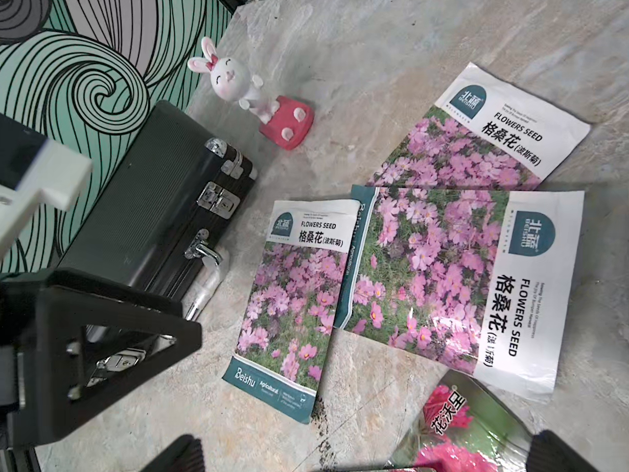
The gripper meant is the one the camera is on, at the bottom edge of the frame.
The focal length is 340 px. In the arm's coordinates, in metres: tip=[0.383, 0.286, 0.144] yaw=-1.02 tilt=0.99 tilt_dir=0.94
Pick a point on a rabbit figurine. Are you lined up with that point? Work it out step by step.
Rabbit figurine: pixel (237, 84)
Spot straight below the gripper: (474, 437)
Offset right in the picture ≈ -0.186 m
Offset up in the picture ≈ 0.302 m
Picture right, in the arm's axes = (cos(yaw), sin(yaw)) = (cos(-1.02), sin(-1.02)) = (0.523, -0.852)
Picture up, in the arm's axes = (-sin(yaw), cos(yaw)) = (0.852, 0.523)
Move = offset right × picture right + offset up × picture up = -0.186 × (0.523, -0.852) + 0.302 × (0.852, 0.523) = (0.160, 0.316) m
Target = tip + move = (0.383, 0.286) + (0.160, 0.316) = (0.543, 0.602) m
Distance to move = √(0.160² + 0.316²) = 0.354 m
Lined up (within 0.02 m)? 0.354 ≥ 0.02, so no
